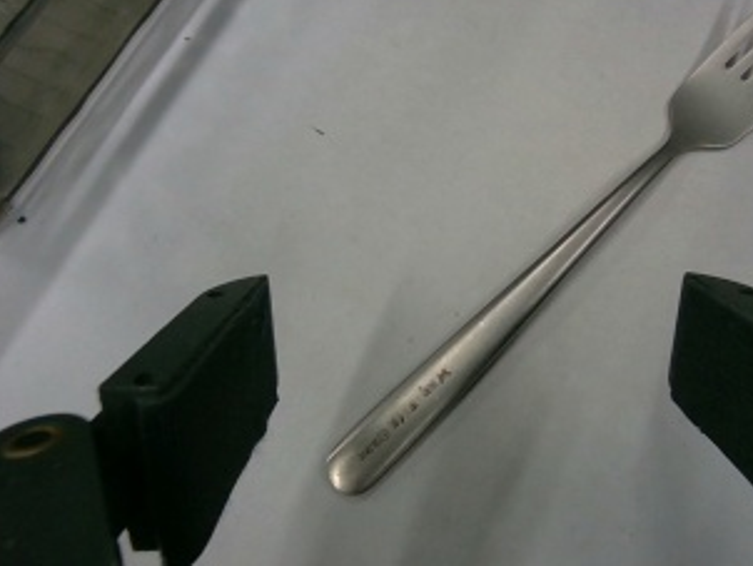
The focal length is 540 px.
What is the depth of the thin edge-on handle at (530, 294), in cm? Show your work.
Actual span ~ 12.9 cm
Endpoints: (333, 485), (675, 154)
Span in the image = sqrt((675 - 333)**2 + (485 - 154)**2) = 476 px
Distance = focal length * actual span / span in the image = 540 * 12.9 / 476 = 14.6 cm
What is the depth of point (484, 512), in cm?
12.8
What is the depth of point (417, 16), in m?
0.171
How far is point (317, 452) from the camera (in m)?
0.133
